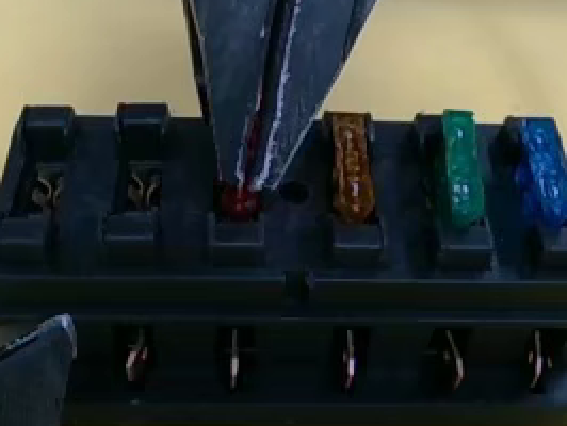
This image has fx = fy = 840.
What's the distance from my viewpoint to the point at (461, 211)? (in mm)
122 millimetres
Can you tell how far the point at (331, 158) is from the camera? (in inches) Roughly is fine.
5 inches
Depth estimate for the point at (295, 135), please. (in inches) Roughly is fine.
5 inches
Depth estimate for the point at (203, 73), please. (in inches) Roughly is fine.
5 inches
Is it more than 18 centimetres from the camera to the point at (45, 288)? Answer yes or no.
No
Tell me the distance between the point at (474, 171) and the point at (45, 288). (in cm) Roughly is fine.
6 centimetres
